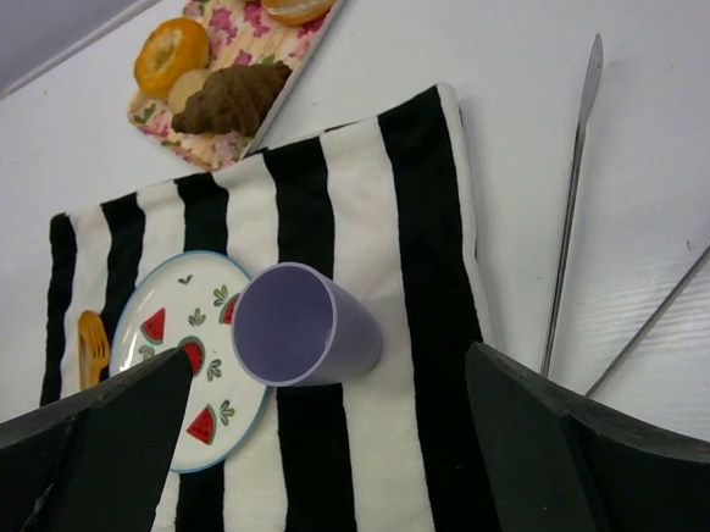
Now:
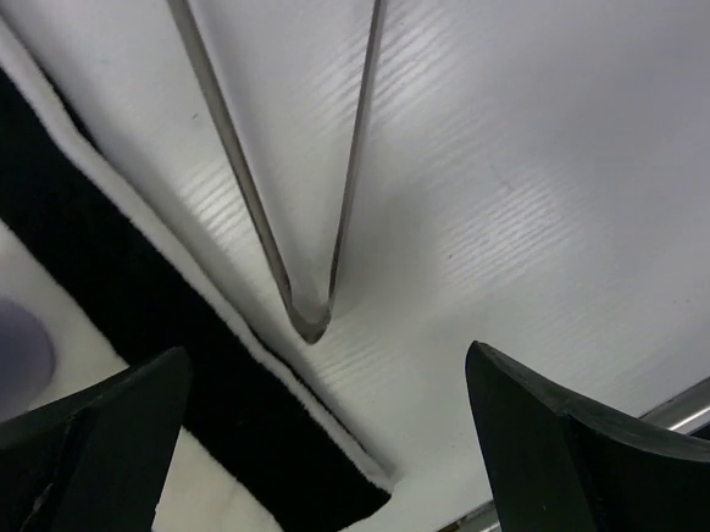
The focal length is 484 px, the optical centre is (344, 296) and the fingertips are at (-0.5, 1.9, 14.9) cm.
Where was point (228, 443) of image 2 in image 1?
[439, 477]
